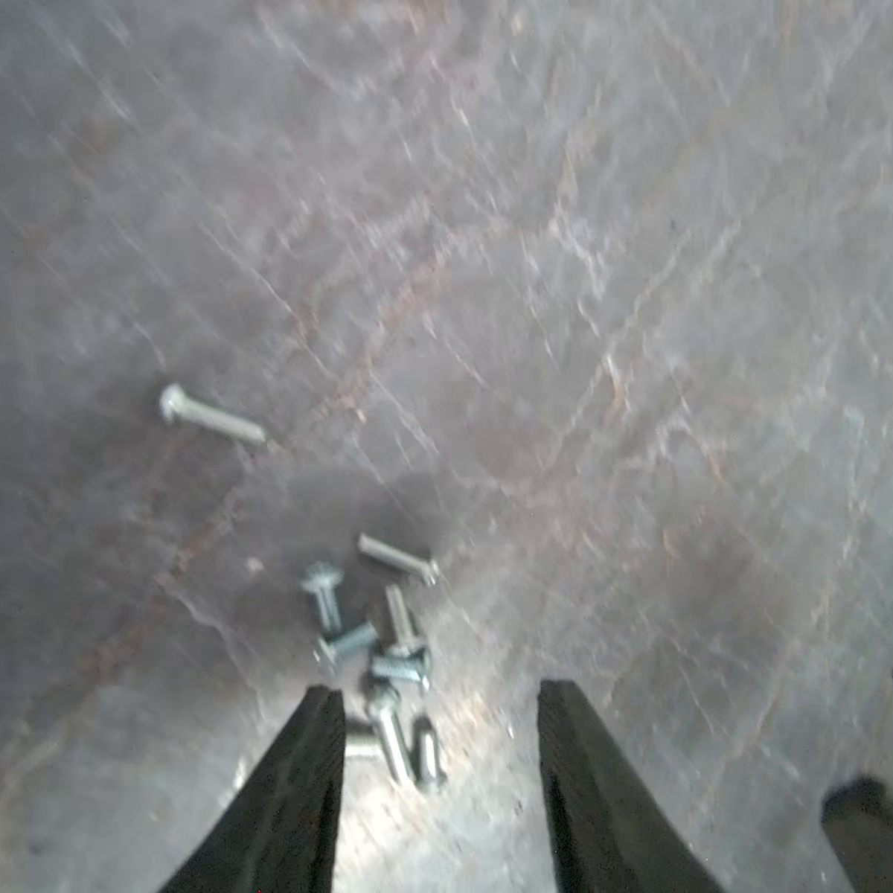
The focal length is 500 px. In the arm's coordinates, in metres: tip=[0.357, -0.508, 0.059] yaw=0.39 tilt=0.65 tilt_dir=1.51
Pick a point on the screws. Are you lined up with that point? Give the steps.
Screws: pixel (402, 670)
Where the gripper would land if lowered straight down: (387, 651)
Error right in the image ≈ 0.003 m
Error up in the image ≈ -0.005 m
Image right, in the arm's axes = (cos(yaw), sin(yaw)) = (cos(0.39), sin(0.39)) = (0.925, 0.380)
Image up, in the arm's axes = (-sin(yaw), cos(yaw)) = (-0.380, 0.925)
Move = error right · image right + error up · image up = 0.003 · (0.925, 0.380) + (-0.005) · (-0.380, 0.925) = (0.005, -0.003) m
Target = tip + move = (0.357, -0.508) + (0.005, -0.003) = (0.362, -0.511) m
Length of the move = √(0.005² + (-0.003)²) = 0.006 m
Lined up (within 0.02 m)? 0.006 < 0.02, so yes
